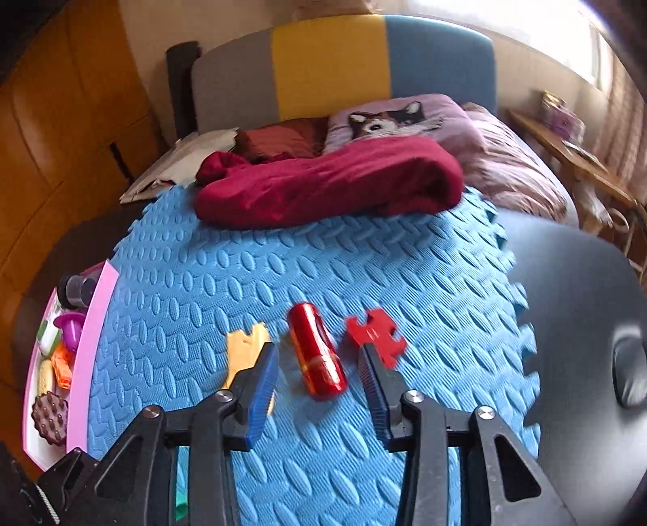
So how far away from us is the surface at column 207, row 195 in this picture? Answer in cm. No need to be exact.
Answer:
26 cm
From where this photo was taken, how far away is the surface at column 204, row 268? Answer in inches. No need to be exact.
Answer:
10 in
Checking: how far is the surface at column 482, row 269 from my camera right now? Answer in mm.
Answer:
207 mm
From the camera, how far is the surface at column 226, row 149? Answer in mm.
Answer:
614 mm
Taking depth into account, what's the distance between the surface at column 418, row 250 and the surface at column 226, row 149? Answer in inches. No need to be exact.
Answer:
25 in
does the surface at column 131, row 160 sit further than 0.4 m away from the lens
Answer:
yes
